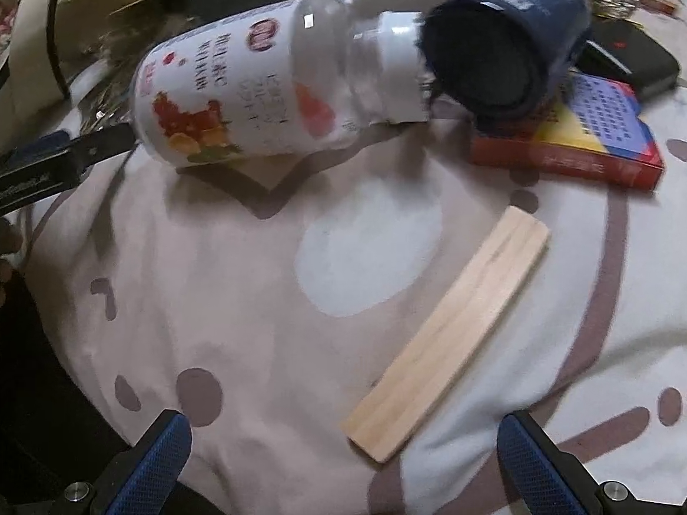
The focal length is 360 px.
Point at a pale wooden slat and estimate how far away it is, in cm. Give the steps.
Pixel: (447, 334)
Endpoints: (427, 318), (474, 354)
Size in pixels = sqrt((474 - 427)**2 + (354 - 318)**2) = 59 px
Physical size ~ 1.9 cm
Distance = focal length * physical size / size in pixels = 360 * 1.9 / 59 = 11.6 cm
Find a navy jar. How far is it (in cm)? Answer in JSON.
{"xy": [508, 46], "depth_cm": 8.6}
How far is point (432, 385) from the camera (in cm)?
10.9
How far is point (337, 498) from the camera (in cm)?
11.3
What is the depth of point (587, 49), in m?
0.130
